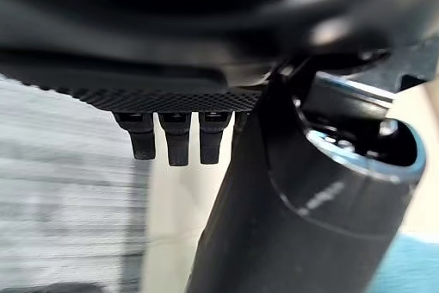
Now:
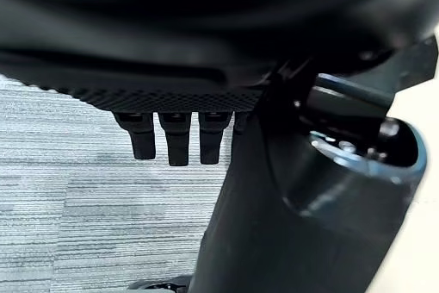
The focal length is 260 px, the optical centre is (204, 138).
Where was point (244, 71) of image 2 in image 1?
on the gripper
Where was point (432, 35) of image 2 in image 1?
on the gripper
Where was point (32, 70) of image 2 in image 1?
on the gripper
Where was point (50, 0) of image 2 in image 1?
on the gripper
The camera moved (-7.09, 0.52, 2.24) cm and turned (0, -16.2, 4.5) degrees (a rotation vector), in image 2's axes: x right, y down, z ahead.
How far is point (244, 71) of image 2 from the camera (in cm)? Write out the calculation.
In image 1: it moves with the camera, so can't triangulate
Estimated depth ~ 6.4 cm
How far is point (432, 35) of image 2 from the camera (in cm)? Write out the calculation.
In image 1: it moves with the camera, so can't triangulate
Estimated depth ~ 6.6 cm
